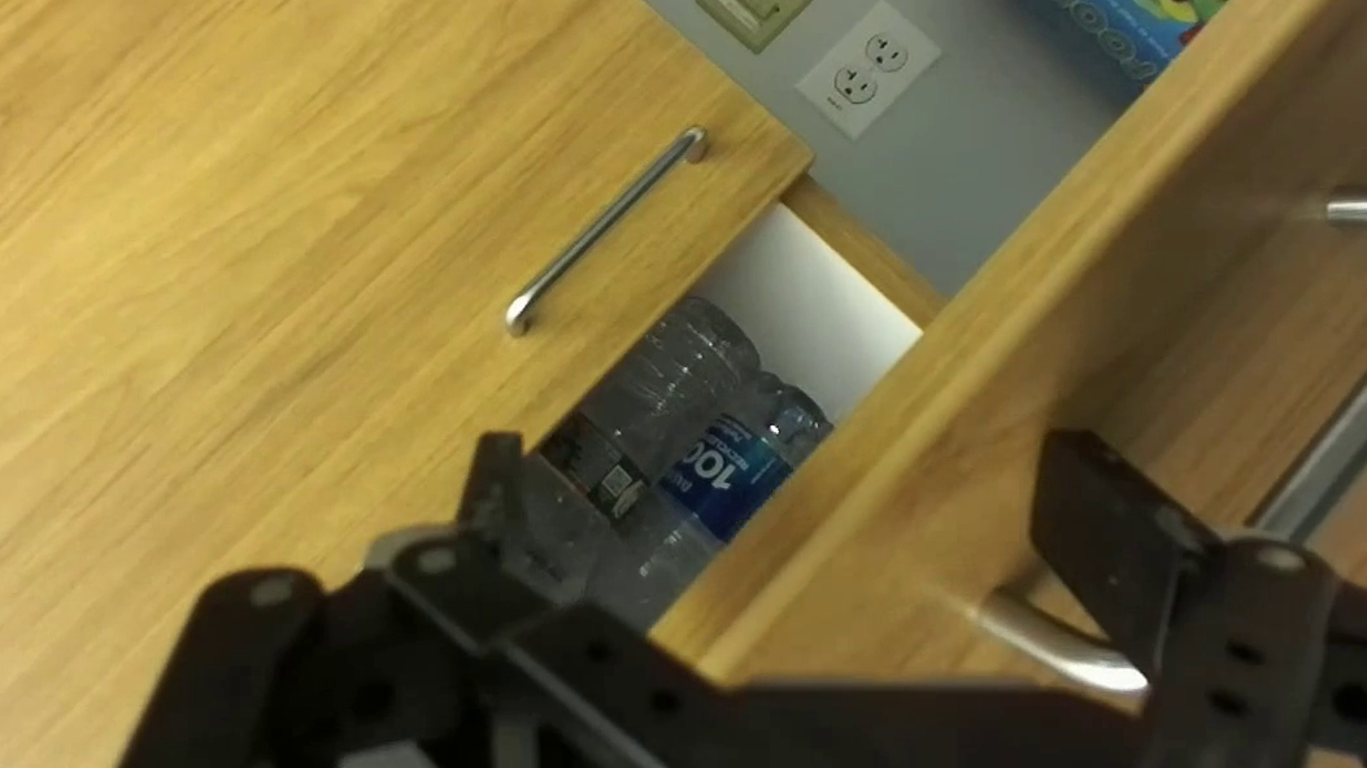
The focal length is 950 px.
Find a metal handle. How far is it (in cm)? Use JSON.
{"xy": [689, 144], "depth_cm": 35.7}
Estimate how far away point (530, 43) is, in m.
0.39
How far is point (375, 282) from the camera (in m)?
0.37
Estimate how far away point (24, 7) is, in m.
0.39
